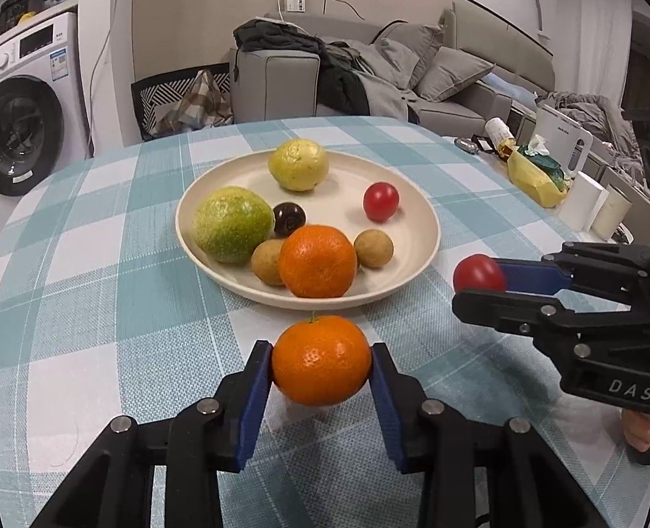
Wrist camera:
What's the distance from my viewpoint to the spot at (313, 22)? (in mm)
1199 mm

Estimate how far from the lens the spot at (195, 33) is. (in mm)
1066 mm

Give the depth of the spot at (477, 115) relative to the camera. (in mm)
1290 mm

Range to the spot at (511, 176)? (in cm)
59.3 cm

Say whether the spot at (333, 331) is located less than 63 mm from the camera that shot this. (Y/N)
N

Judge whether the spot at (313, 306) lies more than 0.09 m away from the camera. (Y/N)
Y

